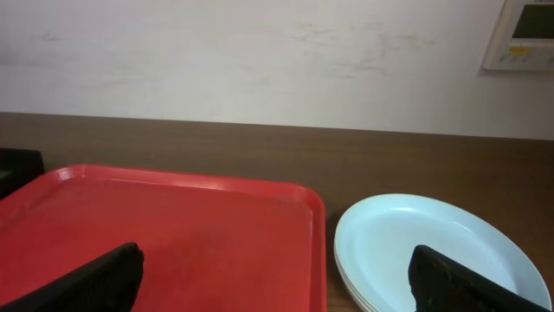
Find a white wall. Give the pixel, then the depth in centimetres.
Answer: (260, 61), 56.3 centimeters
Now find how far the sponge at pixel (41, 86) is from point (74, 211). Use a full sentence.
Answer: The camera can't see the sponge from here.
